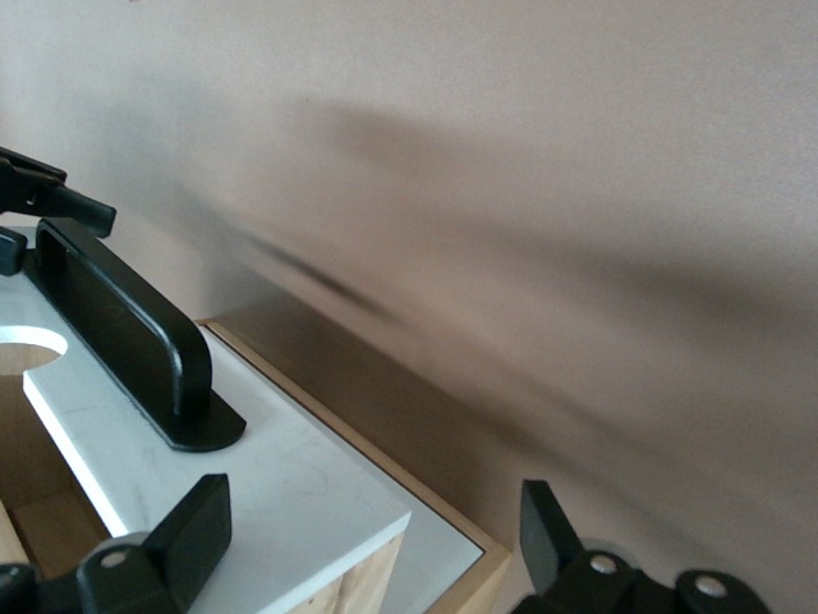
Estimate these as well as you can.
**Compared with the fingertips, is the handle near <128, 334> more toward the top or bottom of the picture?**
top

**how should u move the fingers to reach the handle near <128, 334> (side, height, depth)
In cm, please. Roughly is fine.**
left: 12, up: 4 and forward: 8

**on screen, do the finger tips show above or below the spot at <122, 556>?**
above

